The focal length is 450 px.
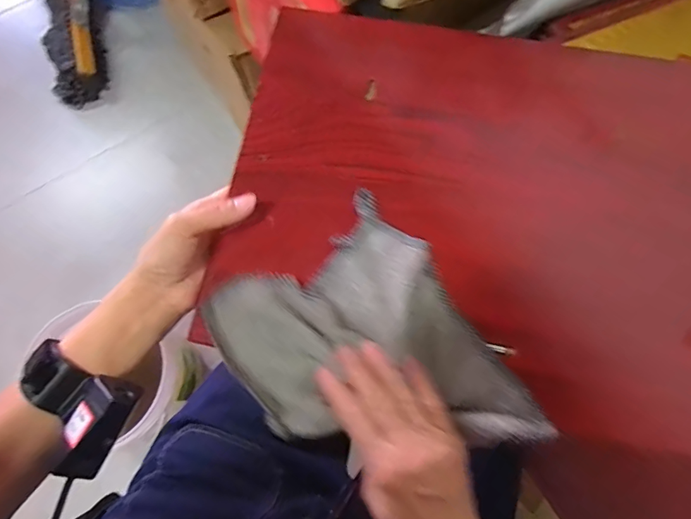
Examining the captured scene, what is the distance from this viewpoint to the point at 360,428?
301 millimetres

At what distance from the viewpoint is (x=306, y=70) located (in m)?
0.377

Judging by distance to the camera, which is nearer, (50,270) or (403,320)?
(403,320)

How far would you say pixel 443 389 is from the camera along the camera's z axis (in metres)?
0.313

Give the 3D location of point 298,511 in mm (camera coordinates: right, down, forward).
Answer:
(-41, 223, 398)

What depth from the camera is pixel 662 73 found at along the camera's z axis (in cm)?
35.3

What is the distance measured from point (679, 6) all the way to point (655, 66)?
8.77 inches

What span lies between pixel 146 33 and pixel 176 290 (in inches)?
45.59

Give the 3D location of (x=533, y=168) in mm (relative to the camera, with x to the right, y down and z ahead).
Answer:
(155, -75, 369)

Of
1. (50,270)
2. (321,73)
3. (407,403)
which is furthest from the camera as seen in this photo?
(50,270)

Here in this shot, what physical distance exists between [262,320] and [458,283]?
0.154 meters

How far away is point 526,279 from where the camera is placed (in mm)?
357

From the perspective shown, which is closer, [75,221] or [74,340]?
[74,340]

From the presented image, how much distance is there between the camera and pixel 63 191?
1.217 meters

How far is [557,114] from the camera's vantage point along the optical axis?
36.8 cm

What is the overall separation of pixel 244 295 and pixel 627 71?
349 millimetres

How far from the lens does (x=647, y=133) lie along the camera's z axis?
356 millimetres

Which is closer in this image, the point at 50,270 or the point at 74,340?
the point at 74,340

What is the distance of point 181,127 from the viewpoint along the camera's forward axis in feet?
4.068

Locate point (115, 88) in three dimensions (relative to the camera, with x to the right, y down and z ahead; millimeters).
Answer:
(-640, -474, 1249)

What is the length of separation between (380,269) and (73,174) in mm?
1205

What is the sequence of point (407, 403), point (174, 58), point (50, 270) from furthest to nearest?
point (50, 270) → point (174, 58) → point (407, 403)

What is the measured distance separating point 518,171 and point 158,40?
3.814 feet
